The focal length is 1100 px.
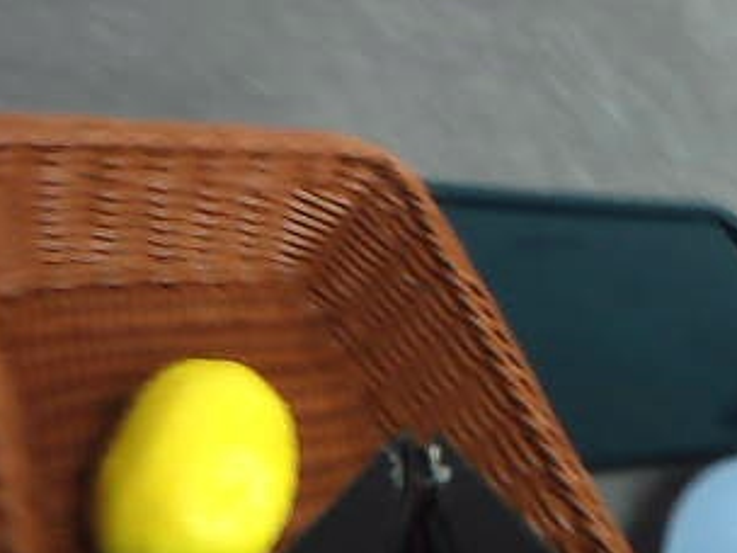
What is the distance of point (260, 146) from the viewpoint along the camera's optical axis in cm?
41.7

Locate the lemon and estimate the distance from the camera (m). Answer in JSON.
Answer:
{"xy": [197, 486], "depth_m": 0.309}

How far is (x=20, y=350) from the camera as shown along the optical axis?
1.235 ft

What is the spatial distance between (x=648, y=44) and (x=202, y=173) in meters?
0.465

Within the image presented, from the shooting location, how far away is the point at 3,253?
38.2 cm

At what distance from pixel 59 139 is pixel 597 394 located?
0.841 ft

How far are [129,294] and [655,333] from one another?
26.3cm

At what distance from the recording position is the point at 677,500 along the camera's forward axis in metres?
0.475

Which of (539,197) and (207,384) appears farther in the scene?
(539,197)

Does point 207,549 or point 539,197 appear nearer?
point 207,549

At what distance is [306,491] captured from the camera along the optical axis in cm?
38.3

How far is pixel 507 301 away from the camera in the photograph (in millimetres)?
507

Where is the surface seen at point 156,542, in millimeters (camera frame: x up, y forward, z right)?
(-72, 305, -58)

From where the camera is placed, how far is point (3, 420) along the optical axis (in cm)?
29.8

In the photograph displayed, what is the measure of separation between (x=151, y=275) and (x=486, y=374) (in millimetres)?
131

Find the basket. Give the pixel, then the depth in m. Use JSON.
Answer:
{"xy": [40, 221], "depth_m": 0.387}

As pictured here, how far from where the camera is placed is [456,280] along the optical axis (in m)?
0.409

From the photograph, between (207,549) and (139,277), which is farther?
(139,277)

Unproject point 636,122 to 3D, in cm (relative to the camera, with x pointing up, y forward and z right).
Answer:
(9.7, 68.6, 16.9)
